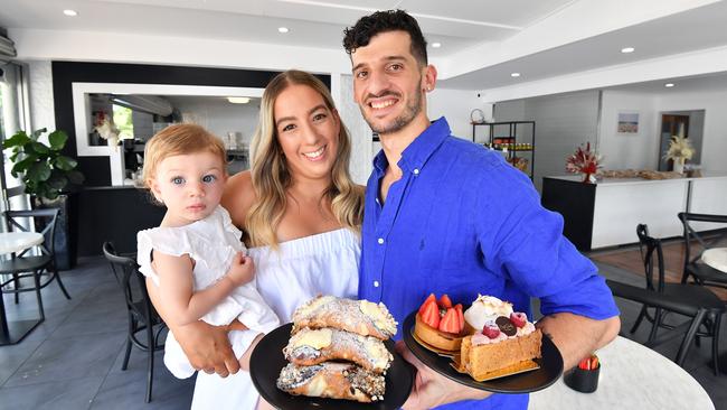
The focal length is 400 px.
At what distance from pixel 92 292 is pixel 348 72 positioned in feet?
16.1

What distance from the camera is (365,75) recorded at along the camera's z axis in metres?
1.22

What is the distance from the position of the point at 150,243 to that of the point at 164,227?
66 mm

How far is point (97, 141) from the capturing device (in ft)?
19.8

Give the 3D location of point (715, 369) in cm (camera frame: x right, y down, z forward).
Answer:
(264, 123, 298)

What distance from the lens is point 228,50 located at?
6.12 m

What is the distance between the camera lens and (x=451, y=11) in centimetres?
465

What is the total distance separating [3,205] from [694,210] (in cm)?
1057

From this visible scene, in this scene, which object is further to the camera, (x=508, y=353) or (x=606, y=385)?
(x=606, y=385)

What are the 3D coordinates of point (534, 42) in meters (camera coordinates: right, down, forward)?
(2.26, -2.16, 5.27)

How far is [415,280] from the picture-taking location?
1096 millimetres

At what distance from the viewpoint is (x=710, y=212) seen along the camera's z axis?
23.8 ft

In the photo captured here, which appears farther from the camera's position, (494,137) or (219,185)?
(494,137)

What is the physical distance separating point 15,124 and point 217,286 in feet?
20.9

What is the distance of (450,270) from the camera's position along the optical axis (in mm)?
1055

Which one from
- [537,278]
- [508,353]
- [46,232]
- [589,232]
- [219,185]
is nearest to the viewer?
[508,353]

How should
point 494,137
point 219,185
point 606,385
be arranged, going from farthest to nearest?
1. point 494,137
2. point 606,385
3. point 219,185

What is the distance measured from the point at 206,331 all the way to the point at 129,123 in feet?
21.1

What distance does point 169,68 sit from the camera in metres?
6.25

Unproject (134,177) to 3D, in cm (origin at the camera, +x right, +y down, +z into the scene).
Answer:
(-346, -41, 601)

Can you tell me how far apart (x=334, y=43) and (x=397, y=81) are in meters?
5.56

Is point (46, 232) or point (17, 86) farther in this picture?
point (17, 86)

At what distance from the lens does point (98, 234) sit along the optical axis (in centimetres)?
613
